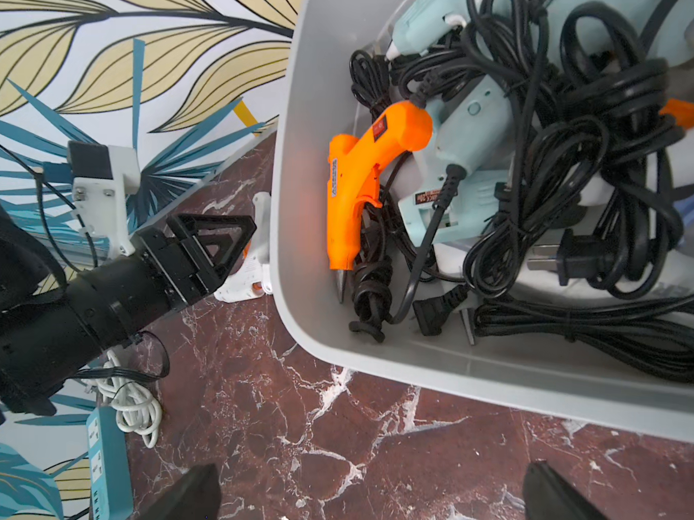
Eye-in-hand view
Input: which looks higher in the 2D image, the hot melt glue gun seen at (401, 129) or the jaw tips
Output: The hot melt glue gun seen at (401, 129) is higher in the 2D image.
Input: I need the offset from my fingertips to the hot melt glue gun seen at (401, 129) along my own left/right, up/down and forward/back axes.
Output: 0.02 m to the right, 0.07 m up and 0.17 m forward in the hand's frame.
